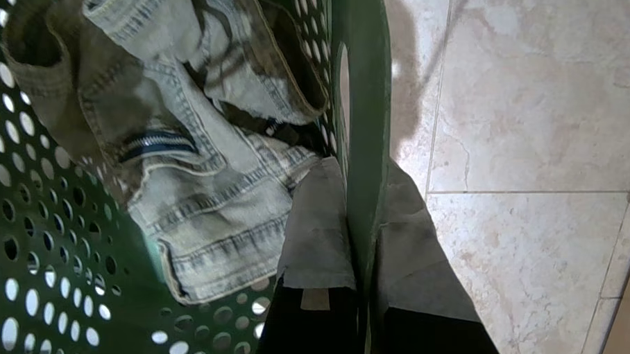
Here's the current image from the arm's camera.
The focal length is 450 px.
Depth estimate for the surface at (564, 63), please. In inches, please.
25.4 inches
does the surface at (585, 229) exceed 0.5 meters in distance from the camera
Yes
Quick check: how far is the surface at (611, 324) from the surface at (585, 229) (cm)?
23.7 centimeters
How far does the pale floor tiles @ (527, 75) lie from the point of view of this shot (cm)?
64.7 centimeters
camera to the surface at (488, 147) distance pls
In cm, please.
68.1 centimeters
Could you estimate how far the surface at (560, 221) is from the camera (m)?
0.738 meters
